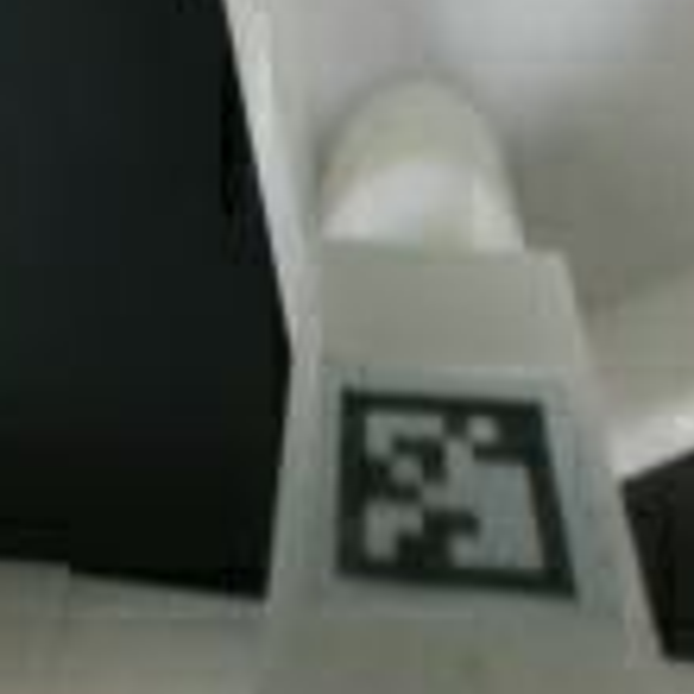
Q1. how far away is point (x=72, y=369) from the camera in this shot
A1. 0.167 m

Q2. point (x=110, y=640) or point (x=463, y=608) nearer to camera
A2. point (x=463, y=608)

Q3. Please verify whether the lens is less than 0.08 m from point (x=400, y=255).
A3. no

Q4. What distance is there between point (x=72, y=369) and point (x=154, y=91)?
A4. 0.031 m

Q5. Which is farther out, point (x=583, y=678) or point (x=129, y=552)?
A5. point (x=129, y=552)

